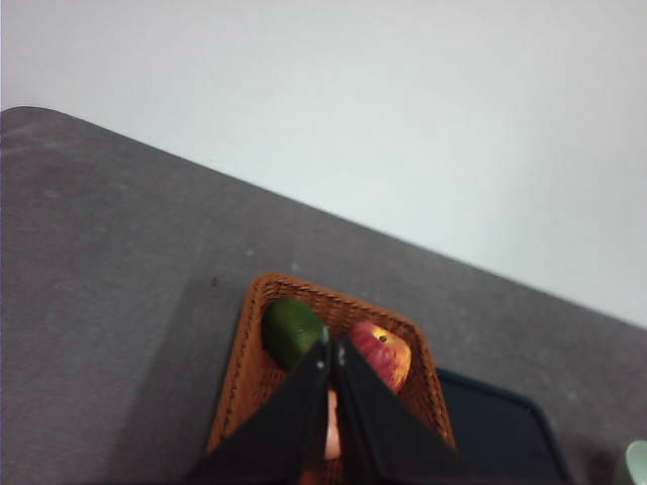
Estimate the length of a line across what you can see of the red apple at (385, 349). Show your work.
Actual size ≈ 6.4 cm
Endpoints: (362, 321), (406, 375)
Size in the image = √((406 - 362)² + (375 - 321)²) = 70 px
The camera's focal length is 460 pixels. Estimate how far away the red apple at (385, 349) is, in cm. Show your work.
Distance from the camera = focal length · actual size / size in the image = 460 · 6.4 / 70 = 42.1 cm
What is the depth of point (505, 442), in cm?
50.3
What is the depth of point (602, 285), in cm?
88.4
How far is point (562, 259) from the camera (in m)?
0.851
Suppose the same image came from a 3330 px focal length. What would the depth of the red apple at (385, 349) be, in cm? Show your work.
Distance from the camera = focal length · actual size / size in the image = 3330 · 6.4 / 70 = 304.5 cm
